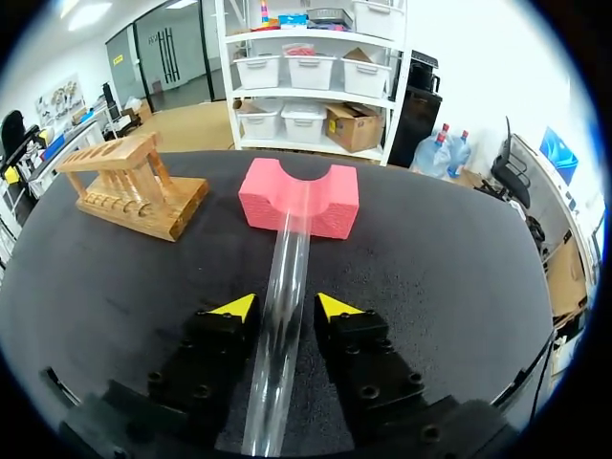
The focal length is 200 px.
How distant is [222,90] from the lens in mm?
2660

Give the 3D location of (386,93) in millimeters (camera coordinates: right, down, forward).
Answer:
(663, -920, 1103)

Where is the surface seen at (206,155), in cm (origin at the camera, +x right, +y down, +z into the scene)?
(-11.4, -8.9, 23.8)

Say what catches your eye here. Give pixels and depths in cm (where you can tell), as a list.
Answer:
- clear test tube (282, 316)
- pink foam block (298, 196): 15.0 cm

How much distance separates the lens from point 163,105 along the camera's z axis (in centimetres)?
283.6

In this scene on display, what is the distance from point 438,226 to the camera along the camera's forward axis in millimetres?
162

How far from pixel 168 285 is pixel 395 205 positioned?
0.210m

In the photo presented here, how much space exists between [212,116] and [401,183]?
2815 millimetres

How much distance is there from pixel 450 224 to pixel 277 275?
0.598 feet

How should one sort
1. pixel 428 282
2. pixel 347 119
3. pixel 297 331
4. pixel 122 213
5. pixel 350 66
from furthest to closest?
1. pixel 347 119
2. pixel 350 66
3. pixel 122 213
4. pixel 428 282
5. pixel 297 331

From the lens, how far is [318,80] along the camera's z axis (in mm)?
1000

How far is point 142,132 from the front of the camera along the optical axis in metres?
2.303

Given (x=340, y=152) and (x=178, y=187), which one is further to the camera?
(x=340, y=152)

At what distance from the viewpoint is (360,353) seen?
0.200 ft

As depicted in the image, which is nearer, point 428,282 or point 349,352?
point 349,352

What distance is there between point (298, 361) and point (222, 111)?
9.888ft

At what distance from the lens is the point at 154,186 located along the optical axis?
0.419ft

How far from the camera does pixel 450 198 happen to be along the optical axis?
190 mm
